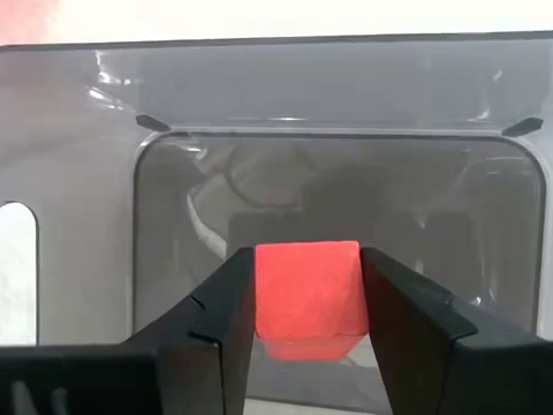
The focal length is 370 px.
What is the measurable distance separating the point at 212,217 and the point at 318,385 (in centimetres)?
8.8

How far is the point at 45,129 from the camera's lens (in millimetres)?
182

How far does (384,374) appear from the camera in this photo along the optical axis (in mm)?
88

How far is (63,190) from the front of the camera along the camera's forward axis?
7.08 inches

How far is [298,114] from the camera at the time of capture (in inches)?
6.30

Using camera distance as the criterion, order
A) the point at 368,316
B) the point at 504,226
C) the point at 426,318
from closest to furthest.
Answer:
the point at 426,318
the point at 368,316
the point at 504,226

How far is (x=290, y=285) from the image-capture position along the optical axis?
9.9 centimetres

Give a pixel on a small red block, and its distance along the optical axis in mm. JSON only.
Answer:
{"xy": [308, 296], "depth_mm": 98}

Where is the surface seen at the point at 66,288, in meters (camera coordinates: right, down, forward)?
(-0.103, 0.040, 0.182)

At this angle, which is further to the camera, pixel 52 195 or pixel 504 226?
pixel 52 195

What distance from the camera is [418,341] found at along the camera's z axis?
7.1 centimetres

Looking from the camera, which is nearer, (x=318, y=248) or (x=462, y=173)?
(x=318, y=248)

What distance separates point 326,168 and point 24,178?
14.9 cm

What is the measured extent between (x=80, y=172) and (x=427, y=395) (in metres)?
0.171

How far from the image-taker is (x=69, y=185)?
0.179 metres

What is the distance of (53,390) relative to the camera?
0.112ft

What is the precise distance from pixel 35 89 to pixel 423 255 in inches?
7.75

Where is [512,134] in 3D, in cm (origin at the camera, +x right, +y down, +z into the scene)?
(9.2, -2.8, 14.3)
